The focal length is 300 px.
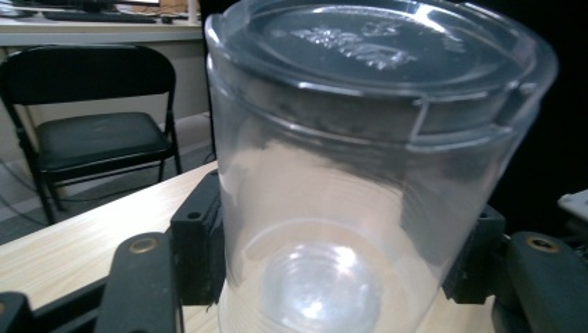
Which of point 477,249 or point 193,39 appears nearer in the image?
point 477,249

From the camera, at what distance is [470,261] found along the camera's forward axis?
77mm

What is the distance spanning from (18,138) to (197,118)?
1.02 meters

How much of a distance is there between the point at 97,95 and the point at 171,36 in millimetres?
648

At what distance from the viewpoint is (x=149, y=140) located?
106.6 centimetres

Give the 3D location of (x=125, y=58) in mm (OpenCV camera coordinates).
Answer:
(-485, -310, 859)

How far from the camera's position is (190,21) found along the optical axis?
5.039 feet

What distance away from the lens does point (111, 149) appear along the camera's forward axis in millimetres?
986

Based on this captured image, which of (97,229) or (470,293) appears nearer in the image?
(470,293)

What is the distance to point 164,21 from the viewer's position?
4.619 ft

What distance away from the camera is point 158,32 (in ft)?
4.39

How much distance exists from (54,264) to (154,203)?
0.13m

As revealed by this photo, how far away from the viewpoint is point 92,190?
1.36 meters

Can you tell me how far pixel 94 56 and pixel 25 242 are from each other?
64.3 cm

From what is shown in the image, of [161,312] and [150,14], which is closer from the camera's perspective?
[161,312]

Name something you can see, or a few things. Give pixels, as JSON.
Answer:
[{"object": "clear lid", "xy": [375, 42]}, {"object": "clear plastic cup", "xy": [361, 172]}]

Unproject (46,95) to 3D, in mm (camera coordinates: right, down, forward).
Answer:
(-665, -193, 801)

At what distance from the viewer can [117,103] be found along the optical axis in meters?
1.35
